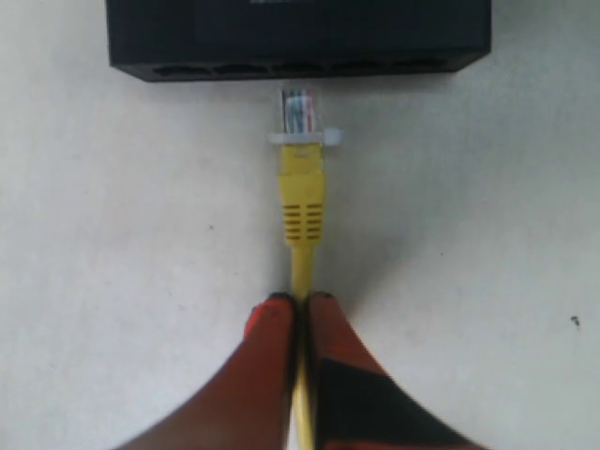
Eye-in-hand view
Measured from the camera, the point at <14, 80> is 125 mm away.
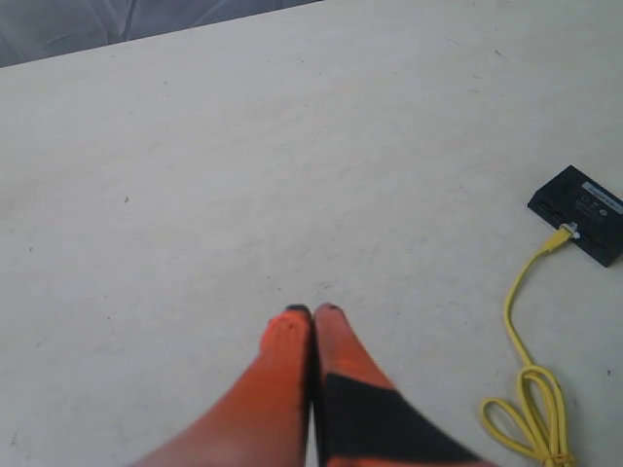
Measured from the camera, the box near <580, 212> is 418 mm away.
